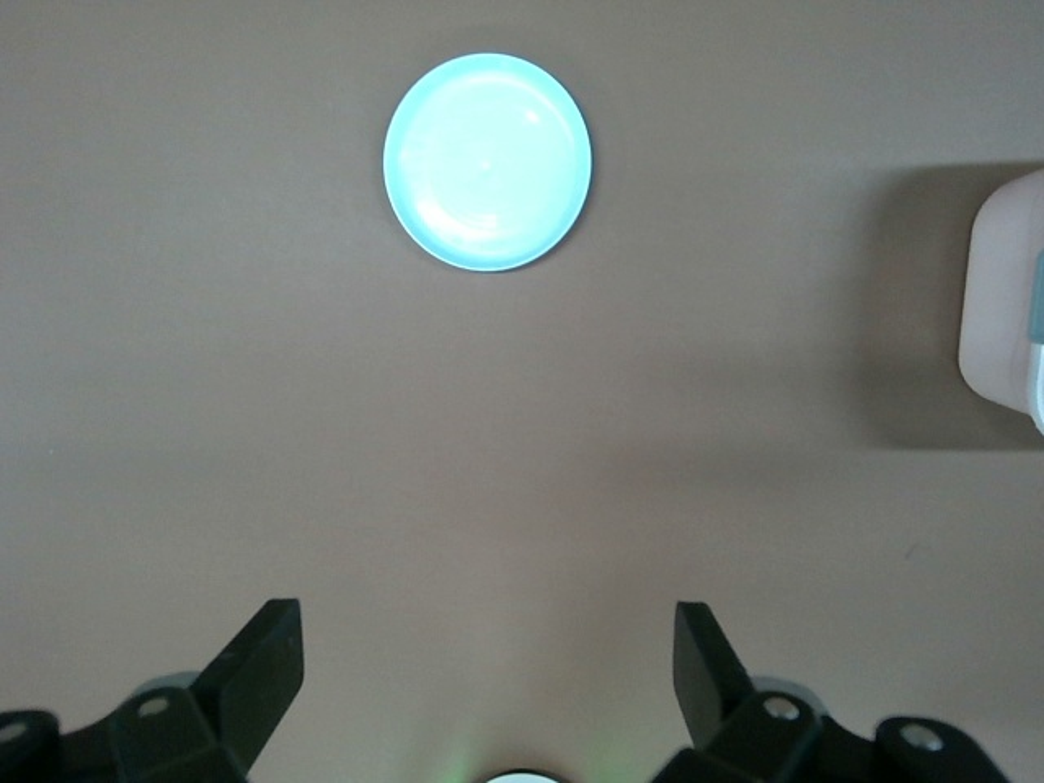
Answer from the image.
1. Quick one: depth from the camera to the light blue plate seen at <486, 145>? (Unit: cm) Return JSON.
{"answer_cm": 56.8}
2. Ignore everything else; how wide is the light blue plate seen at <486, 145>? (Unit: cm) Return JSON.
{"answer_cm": 18.6}
